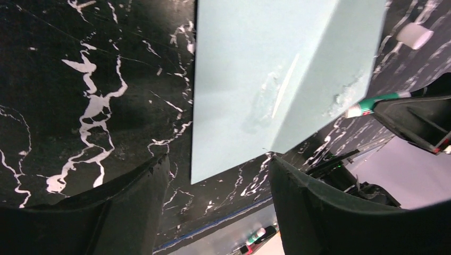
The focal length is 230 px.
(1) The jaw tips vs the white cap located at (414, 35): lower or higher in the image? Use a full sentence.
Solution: The jaw tips are lower in the image.
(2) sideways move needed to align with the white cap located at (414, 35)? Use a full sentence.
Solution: The lateral move that lines the hand up with the white cap located at (414, 35) is 20.1 cm to the right.
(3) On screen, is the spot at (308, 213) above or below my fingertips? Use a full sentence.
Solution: The spot at (308, 213) appears below the fingertips in the image.
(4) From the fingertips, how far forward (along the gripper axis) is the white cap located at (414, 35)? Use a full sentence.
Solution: The forward distance from the fingertips along the gripper's pointing direction to the white cap located at (414, 35) is 14.2 cm.
